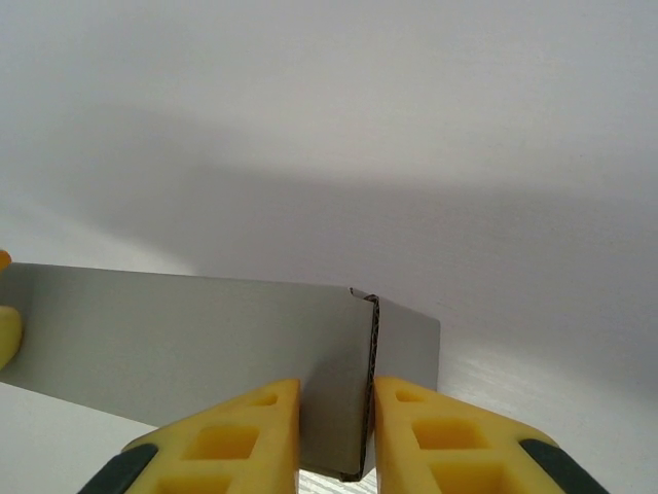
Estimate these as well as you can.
how far is it the spot at <322, 71> to the spot at <265, 396>
Answer in meters. Return JSON. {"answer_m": 0.202}
is the camera less than 0.5 m away from the spot at <369, 137>
Return JSON. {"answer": true}
Which is nearest the camera out of the spot at <265, 396> and the spot at <322, 71>? Return JSON. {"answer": "spot at <265, 396>"}
Give the depth of the spot at <578, 209> relative to the camera. Answer in meters. Return JSON. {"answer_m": 0.168}
In this picture, how far from the camera is the spot at <543, 409>? Answer in meters. Return JSON. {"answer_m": 0.158}
Is the spot at <354, 258> or the spot at <212, 151> the nearer one? Return JSON. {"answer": "spot at <354, 258>"}
The spot at <543, 409> to the spot at <369, 137>, how far? Answer in meters. Return JSON. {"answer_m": 0.149}
